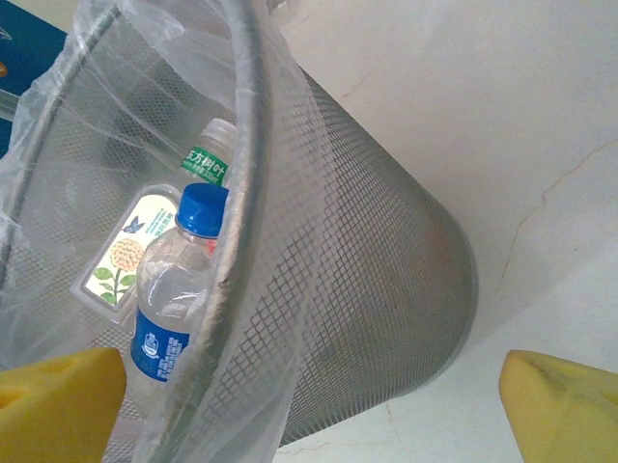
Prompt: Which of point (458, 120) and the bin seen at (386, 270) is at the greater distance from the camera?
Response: point (458, 120)

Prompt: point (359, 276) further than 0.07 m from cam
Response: Yep

